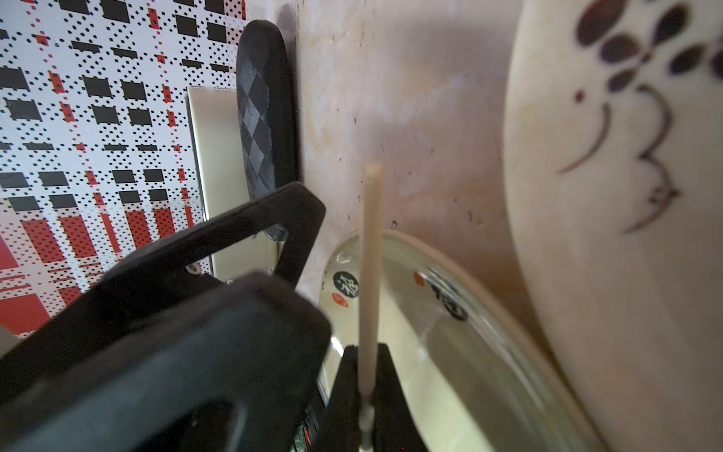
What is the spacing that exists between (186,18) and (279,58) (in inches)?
10.03

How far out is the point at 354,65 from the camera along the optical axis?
0.13 m

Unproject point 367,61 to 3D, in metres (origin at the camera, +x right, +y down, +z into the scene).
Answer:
(0.002, -0.068, 0.116)

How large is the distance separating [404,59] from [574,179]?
0.07 metres

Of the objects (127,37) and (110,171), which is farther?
(110,171)

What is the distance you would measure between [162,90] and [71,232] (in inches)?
9.39

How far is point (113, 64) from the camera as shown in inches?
12.21

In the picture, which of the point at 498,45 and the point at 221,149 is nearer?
the point at 498,45

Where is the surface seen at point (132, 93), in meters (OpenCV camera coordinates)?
(-0.304, -0.157, 0.331)

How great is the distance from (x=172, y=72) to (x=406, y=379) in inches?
17.30

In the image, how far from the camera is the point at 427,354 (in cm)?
9.8

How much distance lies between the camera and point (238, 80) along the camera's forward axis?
0.20m

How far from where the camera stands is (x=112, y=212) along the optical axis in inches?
15.02

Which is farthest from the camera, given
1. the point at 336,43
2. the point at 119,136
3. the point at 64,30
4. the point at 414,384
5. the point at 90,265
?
the point at 90,265

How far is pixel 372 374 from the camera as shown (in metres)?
0.07

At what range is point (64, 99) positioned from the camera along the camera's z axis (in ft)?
1.00

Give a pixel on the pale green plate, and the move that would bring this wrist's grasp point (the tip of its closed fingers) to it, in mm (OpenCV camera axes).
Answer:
[403,344], offset (16, -1, 15)

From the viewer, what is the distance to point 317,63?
0.16 metres
